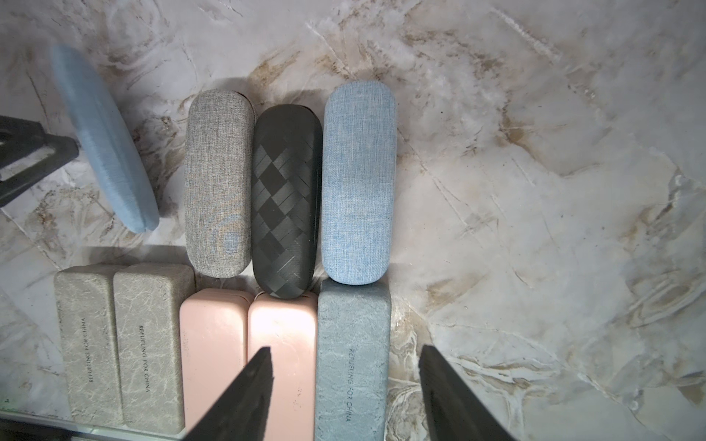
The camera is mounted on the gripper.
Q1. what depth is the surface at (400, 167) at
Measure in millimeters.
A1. Approx. 229 mm

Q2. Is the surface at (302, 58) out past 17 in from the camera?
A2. No

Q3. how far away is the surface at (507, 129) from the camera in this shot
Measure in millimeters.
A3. Approx. 214 mm

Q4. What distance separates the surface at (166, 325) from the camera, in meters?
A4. Approx. 0.240 m

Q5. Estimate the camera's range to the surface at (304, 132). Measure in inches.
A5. Approx. 8.0 in

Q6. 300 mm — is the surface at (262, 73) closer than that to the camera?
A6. Yes

